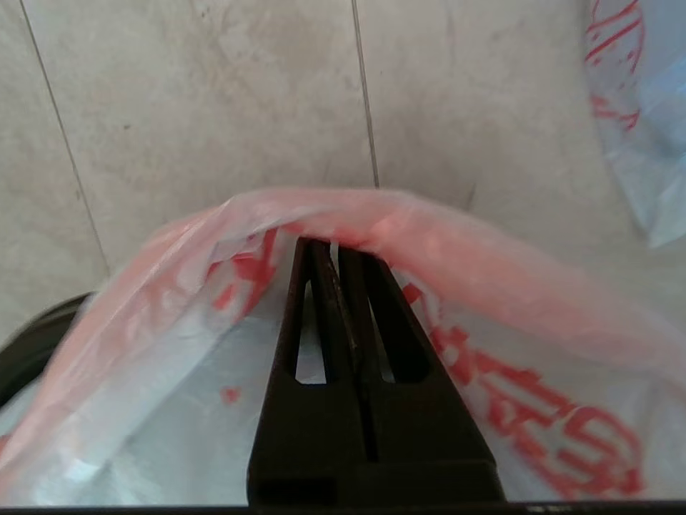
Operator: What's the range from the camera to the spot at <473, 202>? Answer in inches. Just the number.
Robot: 14.7
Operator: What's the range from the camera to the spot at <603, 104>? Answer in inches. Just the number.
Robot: 12.5
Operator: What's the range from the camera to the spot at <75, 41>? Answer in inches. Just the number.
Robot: 16.1
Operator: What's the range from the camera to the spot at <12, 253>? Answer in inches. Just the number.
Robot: 20.4
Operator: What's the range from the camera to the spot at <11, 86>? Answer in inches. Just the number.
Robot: 17.8
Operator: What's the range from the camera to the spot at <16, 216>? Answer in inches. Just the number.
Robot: 19.7
